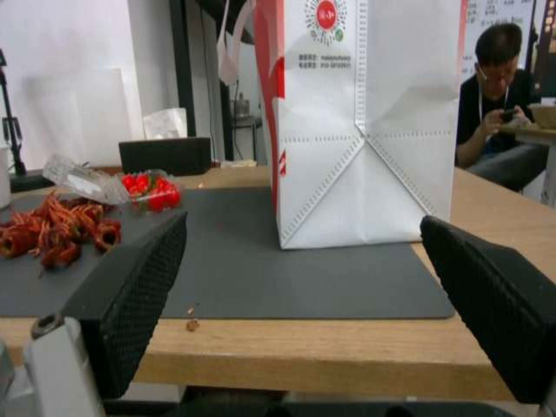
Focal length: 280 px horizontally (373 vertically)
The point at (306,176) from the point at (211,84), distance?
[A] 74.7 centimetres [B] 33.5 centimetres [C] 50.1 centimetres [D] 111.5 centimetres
[D]

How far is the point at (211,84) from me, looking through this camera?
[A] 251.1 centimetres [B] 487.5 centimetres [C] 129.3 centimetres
[C]

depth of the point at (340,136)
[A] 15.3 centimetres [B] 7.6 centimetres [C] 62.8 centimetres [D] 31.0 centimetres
[D]

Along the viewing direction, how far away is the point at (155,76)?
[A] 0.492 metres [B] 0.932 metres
[B]

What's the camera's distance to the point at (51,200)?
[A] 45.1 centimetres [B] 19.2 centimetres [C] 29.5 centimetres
[A]

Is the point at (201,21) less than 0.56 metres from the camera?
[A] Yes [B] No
[B]

